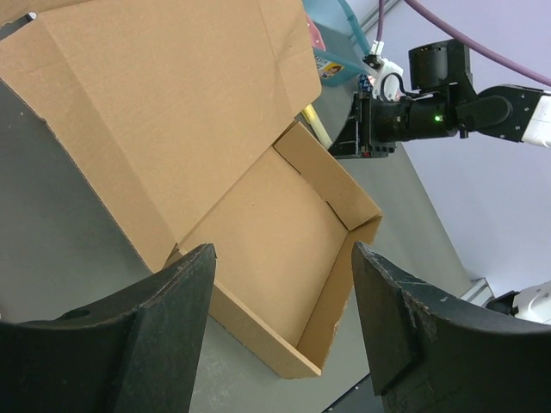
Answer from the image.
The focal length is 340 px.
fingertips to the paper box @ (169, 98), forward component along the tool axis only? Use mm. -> 166
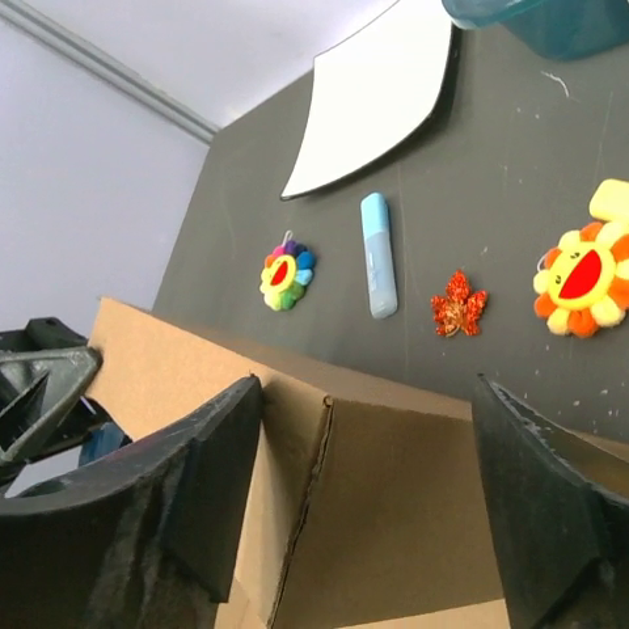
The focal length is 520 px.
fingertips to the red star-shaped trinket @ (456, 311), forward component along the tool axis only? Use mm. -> 146
